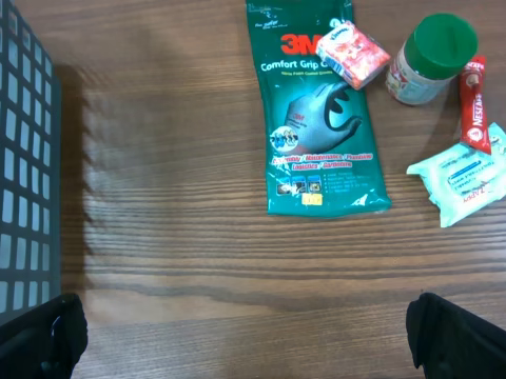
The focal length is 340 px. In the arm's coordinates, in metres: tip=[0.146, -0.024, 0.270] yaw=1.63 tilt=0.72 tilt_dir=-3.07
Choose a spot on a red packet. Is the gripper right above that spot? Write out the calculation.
Red packet: pixel (474, 119)
Going straight down, the gripper lands at: (254, 290)
Offset right in the picture ≈ 0.246 m
Offset up in the picture ≈ 0.186 m
Picture right, in the arm's axes = (cos(yaw), sin(yaw)) = (cos(1.63), sin(1.63)) = (-0.059, 0.998)
Picture up, in the arm's axes = (-sin(yaw), cos(yaw)) = (-0.998, -0.059)
Move = offset right × picture right + offset up × picture up = 0.246 × (-0.059, 0.998) + 0.186 × (-0.998, -0.059) = (-0.200, 0.235) m
Target = tip + move = (0.146, -0.024) + (-0.200, 0.235) = (-0.054, 0.211) m
Distance to move = √((-0.200)² + 0.235²) = 0.309 m
Lined up (within 0.02 m)? 0.309 ≥ 0.02, so no
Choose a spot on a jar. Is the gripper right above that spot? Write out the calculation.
Jar: pixel (439, 47)
Going straight down, the gripper lands at: (254, 290)
Offset right in the picture ≈ 0.188 m
Offset up in the picture ≈ 0.240 m
Picture right, in the arm's axes = (cos(yaw), sin(yaw)) = (cos(1.63), sin(1.63)) = (-0.059, 0.998)
Picture up, in the arm's axes = (-sin(yaw), cos(yaw)) = (-0.998, -0.059)
Move = offset right × picture right + offset up × picture up = 0.188 × (-0.059, 0.998) + 0.240 × (-0.998, -0.059) = (-0.251, 0.173) m
Target = tip + move = (0.146, -0.024) + (-0.251, 0.173) = (-0.105, 0.149) m
Distance to move = √((-0.251)² + 0.173²) = 0.305 m
Lined up (within 0.02 m)? 0.305 ≥ 0.02, so no
